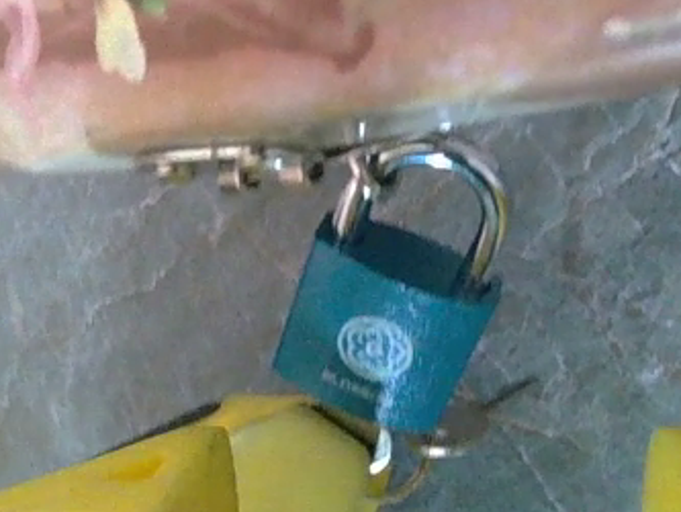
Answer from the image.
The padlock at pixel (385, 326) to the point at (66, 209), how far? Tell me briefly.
Best guess: 21.3 cm.
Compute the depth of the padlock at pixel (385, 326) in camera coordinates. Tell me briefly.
Its depth is about 10.3 cm.
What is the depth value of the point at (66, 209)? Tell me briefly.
Estimated at 28.9 cm.
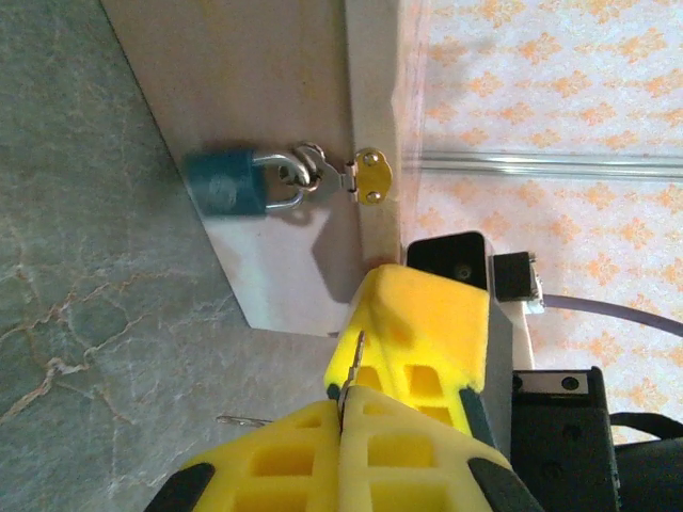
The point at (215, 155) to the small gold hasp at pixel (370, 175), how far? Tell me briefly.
Best guess: 5.6 cm.
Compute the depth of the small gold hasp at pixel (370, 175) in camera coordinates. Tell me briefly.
Its depth is about 13.2 cm.
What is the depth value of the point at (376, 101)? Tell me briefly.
Estimated at 11.8 cm.
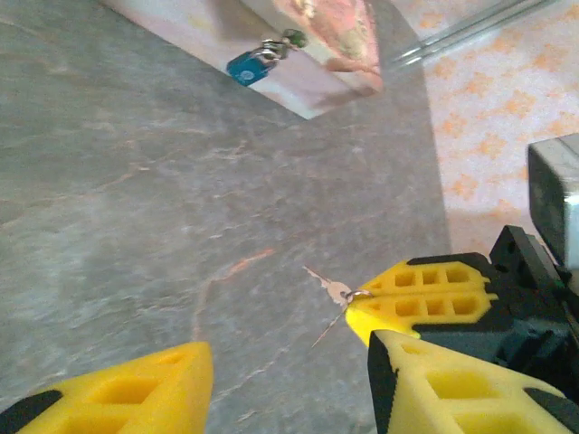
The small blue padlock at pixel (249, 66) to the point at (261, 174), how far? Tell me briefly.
Best guess: 9.0 cm.
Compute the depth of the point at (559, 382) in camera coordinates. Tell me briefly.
Its depth is about 14.2 cm.
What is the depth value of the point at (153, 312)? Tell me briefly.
Estimated at 22.1 cm.
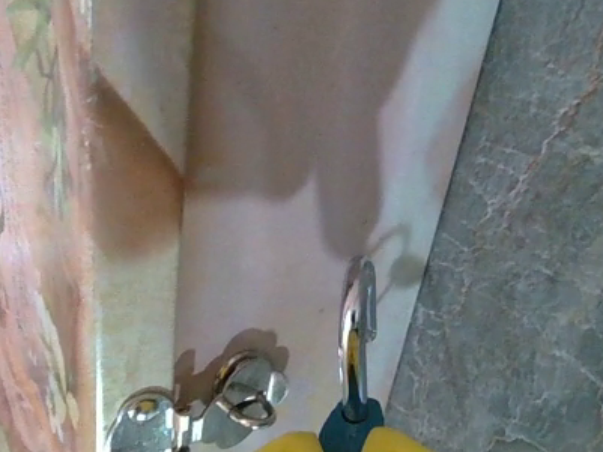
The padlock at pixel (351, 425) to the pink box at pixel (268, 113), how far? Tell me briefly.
Best guess: 5.2 cm.
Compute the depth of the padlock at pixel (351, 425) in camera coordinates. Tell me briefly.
Its depth is about 9.3 cm.
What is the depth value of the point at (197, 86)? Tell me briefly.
Estimated at 8.5 cm.
